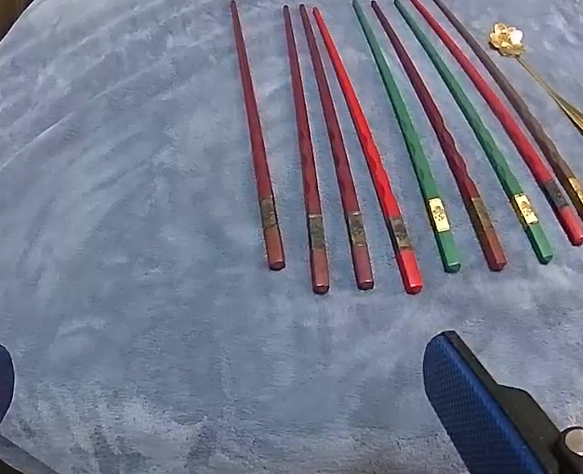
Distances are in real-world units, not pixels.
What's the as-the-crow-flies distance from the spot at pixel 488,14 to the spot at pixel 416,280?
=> 0.252 m
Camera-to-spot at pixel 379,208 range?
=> 0.253 m
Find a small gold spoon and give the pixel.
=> 553,90
